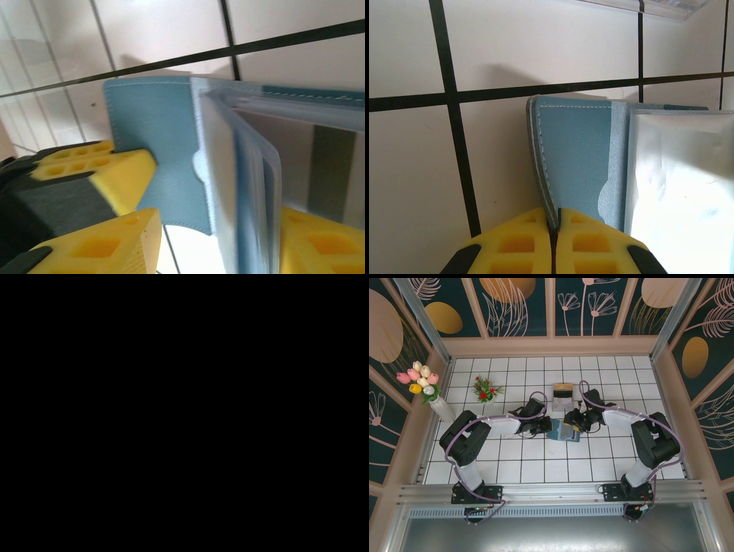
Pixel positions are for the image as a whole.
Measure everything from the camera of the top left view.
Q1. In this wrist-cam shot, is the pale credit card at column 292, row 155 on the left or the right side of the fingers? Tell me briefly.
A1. It's right for the pale credit card at column 292, row 155.

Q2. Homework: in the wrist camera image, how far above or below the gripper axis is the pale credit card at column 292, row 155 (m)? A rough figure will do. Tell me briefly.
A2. 0.02 m up relative to the gripper axis.

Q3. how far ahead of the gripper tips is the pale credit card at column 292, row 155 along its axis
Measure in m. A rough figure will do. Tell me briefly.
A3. Something like 0.01 m.

